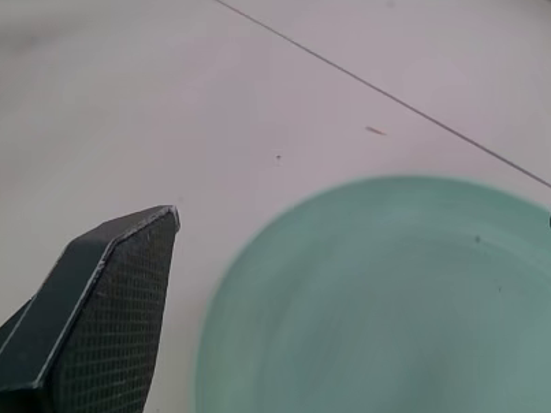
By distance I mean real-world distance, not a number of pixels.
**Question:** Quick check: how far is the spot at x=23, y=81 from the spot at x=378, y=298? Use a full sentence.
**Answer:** The 3D distance between the spot at x=23, y=81 and the spot at x=378, y=298 comes to 0.255 meters.

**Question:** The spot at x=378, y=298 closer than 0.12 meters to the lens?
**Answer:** no

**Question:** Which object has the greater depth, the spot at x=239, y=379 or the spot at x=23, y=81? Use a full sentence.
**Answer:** Of the spot at x=239, y=379 and the spot at x=23, y=81, the one sitting further away is the spot at x=23, y=81.

